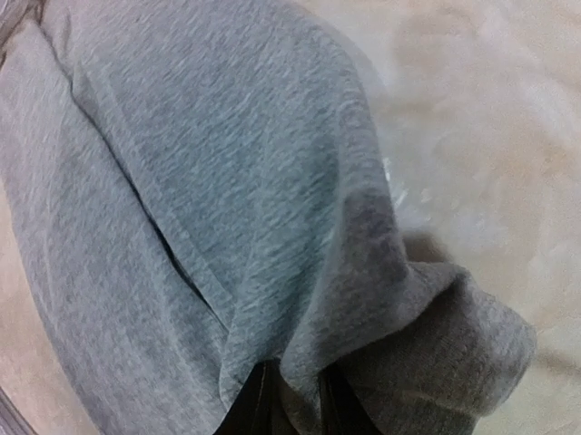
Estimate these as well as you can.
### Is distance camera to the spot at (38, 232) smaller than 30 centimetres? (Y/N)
Y

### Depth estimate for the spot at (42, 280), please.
14.6 centimetres

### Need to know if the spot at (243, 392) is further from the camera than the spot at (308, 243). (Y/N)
N

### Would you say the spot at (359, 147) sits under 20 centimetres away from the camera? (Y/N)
Y

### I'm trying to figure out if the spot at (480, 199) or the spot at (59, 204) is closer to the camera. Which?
the spot at (480, 199)

